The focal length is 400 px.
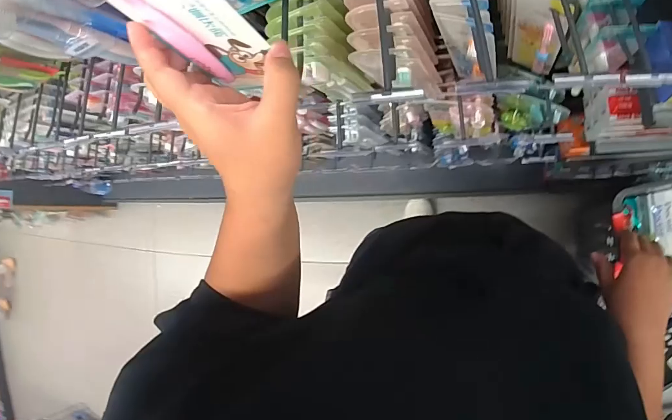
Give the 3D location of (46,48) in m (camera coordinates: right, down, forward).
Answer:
(-0.324, -0.176, 0.330)

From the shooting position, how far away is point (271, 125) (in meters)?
0.219

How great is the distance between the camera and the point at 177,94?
0.689 ft

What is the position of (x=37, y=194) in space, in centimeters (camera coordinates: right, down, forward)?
(-130.6, -3.0, 138.4)

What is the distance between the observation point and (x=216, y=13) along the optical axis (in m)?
0.191

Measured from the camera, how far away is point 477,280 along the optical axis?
0.363 m

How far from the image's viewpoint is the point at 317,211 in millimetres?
1279

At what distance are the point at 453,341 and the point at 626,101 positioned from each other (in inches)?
15.41

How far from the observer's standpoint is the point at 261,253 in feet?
0.910

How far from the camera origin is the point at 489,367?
1.216ft

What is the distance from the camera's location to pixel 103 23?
0.846 feet

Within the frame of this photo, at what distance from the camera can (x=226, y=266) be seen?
0.292 m

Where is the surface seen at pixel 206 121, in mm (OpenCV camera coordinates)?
(-75, -51, 216)
